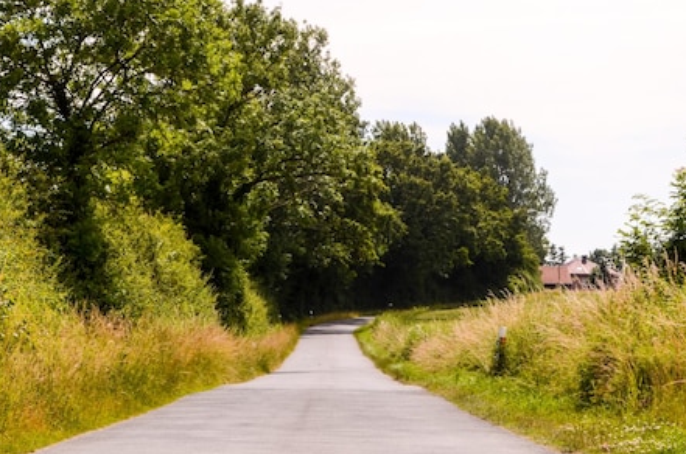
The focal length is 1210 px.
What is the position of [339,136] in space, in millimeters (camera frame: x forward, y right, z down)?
(58095, -151, -4379)

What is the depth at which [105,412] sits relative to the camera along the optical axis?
69.2 ft

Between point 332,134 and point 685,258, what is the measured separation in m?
33.0

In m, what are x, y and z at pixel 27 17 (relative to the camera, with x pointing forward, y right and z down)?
(37.76, -9.93, -6.58)

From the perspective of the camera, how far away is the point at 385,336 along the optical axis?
58.2 m

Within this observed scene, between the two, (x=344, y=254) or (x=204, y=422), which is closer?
(x=204, y=422)

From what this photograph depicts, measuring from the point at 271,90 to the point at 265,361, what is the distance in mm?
19016

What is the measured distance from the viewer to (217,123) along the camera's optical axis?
5584 centimetres

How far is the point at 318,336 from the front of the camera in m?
76.6

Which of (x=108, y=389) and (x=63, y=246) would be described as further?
(x=63, y=246)

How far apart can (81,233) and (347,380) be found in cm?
924

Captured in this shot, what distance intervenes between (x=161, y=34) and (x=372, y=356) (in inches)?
874

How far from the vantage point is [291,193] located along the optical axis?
6170 cm

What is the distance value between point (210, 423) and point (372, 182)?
43952mm

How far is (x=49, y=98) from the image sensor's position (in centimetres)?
3873

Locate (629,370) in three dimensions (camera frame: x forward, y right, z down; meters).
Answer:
(19.79, 4.66, 2.34)

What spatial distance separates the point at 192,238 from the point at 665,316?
36291 millimetres

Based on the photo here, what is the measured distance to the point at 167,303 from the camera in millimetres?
39934

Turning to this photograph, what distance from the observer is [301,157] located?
5707 cm

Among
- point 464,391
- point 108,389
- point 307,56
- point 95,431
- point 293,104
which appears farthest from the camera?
point 307,56

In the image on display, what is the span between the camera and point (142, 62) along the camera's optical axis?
127 ft

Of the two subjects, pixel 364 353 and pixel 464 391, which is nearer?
pixel 464 391

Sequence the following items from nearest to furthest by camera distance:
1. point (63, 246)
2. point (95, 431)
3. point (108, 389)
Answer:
point (95, 431) → point (108, 389) → point (63, 246)
